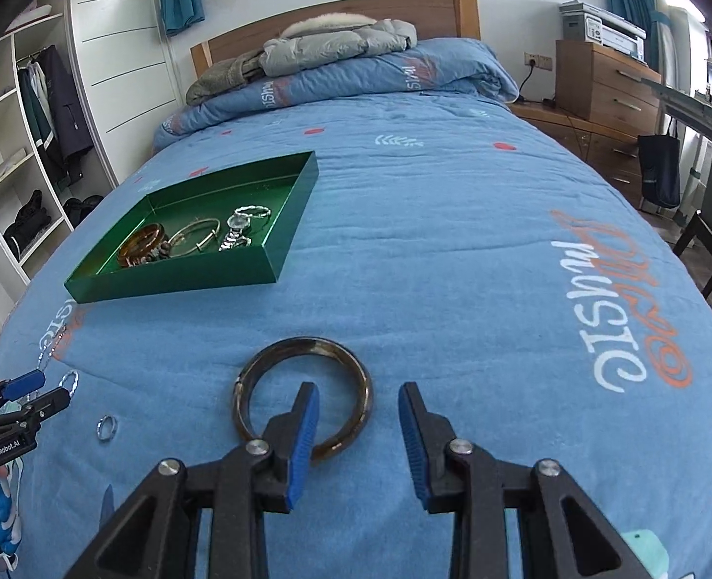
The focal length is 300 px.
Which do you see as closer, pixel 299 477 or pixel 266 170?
pixel 299 477

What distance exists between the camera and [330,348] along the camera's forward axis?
0.544ft

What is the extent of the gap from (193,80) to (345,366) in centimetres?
209.0

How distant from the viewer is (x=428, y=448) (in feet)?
0.245

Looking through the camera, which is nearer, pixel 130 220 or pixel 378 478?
pixel 378 478

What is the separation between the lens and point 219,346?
7.19 inches

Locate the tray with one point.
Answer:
(177, 279)

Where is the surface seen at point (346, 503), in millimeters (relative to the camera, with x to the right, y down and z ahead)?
(-5, 94, 108)

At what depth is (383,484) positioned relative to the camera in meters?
0.113

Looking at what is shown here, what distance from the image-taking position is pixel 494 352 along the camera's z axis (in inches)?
6.03

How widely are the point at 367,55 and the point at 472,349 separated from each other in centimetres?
116.7

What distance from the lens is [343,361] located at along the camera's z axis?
161 millimetres

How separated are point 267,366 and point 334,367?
40mm

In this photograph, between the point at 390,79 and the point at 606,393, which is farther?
the point at 390,79

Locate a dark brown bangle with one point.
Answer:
(364, 391)

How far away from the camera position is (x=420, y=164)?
368 millimetres

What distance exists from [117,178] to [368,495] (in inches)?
66.97

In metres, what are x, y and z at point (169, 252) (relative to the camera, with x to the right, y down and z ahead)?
(-0.199, -0.043, 0.277)

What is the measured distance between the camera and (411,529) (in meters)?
0.095
